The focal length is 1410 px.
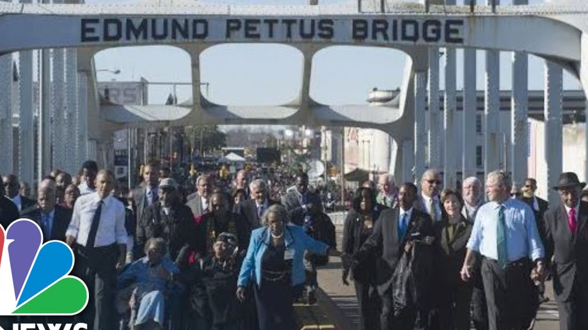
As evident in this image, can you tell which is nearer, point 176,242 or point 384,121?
point 176,242

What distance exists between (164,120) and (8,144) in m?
18.4

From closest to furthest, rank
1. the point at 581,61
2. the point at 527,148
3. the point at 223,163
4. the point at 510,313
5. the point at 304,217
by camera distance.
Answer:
the point at 510,313 < the point at 304,217 < the point at 581,61 < the point at 527,148 < the point at 223,163

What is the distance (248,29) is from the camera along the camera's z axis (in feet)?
70.6

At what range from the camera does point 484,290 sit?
12.1m

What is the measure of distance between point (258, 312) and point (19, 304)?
2.29 metres

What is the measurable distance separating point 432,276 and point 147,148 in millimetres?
61317

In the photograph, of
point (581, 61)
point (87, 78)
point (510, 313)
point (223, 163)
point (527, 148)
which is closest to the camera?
point (510, 313)

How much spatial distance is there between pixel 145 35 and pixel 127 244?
8.69 m

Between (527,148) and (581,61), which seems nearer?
(581,61)

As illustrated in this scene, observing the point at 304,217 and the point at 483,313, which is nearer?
the point at 483,313

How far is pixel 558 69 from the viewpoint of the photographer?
25704 mm

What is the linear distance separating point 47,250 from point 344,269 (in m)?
2.79

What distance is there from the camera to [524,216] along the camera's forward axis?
1172cm

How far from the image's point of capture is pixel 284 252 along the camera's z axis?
12.2 metres

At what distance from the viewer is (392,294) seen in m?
12.3

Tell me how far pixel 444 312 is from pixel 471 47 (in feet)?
34.0

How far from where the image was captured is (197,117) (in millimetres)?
47568

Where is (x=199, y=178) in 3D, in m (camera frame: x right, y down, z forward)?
(-1.05, 0.15, 15.71)

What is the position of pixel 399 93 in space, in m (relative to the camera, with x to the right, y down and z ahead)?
(3.76, -2.55, 50.31)

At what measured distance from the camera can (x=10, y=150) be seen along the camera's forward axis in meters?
29.1

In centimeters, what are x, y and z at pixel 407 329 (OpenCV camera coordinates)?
(98, 142, 1213)

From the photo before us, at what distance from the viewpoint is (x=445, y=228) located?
1253 cm
